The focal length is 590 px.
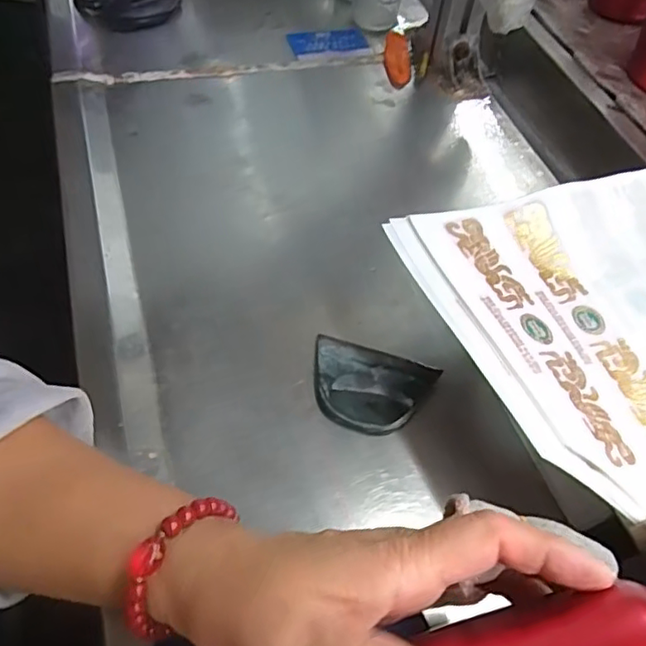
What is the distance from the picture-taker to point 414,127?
0.58 meters

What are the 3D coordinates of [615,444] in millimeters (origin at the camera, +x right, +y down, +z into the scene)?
(153, 64, 307)

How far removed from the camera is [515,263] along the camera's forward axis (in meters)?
0.38

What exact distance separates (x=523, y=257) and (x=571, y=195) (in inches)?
2.55

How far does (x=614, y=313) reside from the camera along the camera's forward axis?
376 millimetres

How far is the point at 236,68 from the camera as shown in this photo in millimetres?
596

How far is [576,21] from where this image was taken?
671 millimetres

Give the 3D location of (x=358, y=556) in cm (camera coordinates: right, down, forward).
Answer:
(1.2, 8.0, 20.4)

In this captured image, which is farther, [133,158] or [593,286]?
[133,158]

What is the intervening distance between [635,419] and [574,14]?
544 millimetres

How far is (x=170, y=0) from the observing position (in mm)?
651

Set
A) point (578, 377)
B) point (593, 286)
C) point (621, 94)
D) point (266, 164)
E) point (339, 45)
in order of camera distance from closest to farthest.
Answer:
point (578, 377) < point (593, 286) < point (266, 164) < point (621, 94) < point (339, 45)

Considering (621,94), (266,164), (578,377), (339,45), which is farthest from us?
(339,45)

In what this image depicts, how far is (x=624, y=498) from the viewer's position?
11.09 inches

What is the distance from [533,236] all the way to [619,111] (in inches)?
9.97

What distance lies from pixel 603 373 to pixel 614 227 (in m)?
0.12

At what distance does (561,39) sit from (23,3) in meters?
1.87

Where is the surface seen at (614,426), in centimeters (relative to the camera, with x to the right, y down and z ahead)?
(15.8, 5.6, 31.8)

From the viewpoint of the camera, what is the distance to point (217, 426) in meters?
0.36

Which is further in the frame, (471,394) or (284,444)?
(471,394)

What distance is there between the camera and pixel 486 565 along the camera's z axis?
207 millimetres

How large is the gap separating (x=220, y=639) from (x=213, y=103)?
0.48 m
